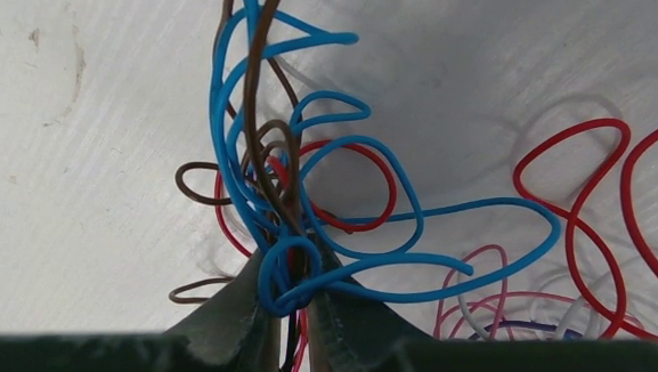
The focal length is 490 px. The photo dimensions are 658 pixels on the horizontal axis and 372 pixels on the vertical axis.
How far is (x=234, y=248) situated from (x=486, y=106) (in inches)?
3.67

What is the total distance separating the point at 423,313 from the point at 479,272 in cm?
2.5

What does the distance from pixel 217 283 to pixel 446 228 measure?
8.6 centimetres

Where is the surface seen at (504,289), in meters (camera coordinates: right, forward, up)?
(0.052, 0.150, -0.031)

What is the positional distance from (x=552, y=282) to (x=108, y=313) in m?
0.170

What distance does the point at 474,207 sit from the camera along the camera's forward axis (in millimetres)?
140

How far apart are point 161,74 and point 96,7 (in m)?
0.026

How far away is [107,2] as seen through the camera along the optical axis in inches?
5.31

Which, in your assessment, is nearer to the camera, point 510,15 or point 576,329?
point 510,15

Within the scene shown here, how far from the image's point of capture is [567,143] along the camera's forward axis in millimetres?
126

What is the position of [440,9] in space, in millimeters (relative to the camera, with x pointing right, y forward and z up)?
(26, 117, 41)

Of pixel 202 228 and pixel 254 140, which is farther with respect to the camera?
pixel 202 228

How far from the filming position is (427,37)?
0.397ft

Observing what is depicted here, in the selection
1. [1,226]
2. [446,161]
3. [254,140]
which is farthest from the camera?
[1,226]

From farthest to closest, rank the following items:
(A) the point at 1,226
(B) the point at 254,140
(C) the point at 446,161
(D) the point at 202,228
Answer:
(A) the point at 1,226
(D) the point at 202,228
(C) the point at 446,161
(B) the point at 254,140

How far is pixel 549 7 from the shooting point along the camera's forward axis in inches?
4.42

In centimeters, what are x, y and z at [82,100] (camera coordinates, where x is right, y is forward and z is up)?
(-7.9, 15.3, 2.7)

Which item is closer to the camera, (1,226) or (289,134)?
(289,134)

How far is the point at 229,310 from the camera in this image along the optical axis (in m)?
0.087

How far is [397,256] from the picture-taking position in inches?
5.77

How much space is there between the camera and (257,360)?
0.071 metres

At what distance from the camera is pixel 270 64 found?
0.132 m

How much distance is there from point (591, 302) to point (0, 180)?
8.15 inches
